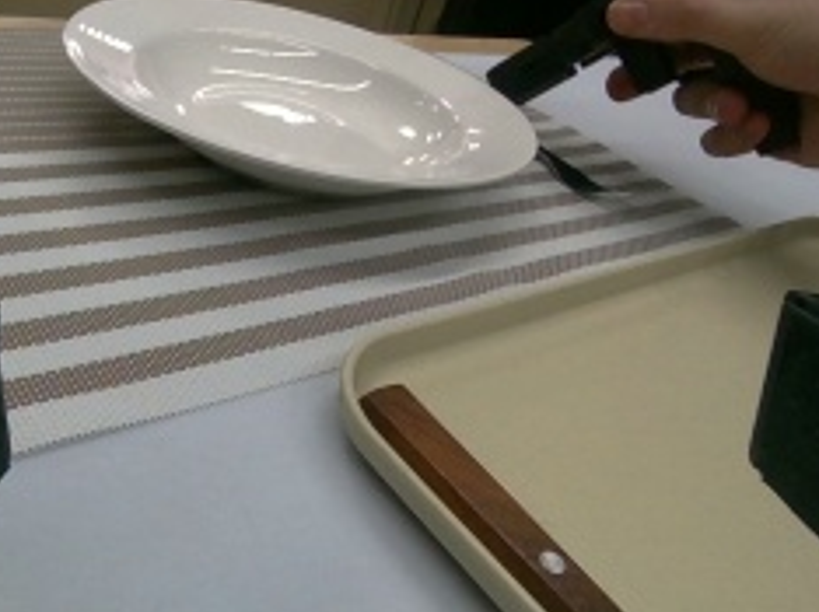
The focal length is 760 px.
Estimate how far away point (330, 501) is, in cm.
18.8
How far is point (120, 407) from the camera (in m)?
0.20
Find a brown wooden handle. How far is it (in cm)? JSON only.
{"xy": [460, 480], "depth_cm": 18.3}
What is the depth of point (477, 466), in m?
0.19
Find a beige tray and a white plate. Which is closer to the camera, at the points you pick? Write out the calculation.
Beige tray: at (589, 382), depth ≈ 25.0 cm
White plate: at (316, 103), depth ≈ 39.6 cm
Compare the depths: 25.0 < 39.6
Answer: beige tray
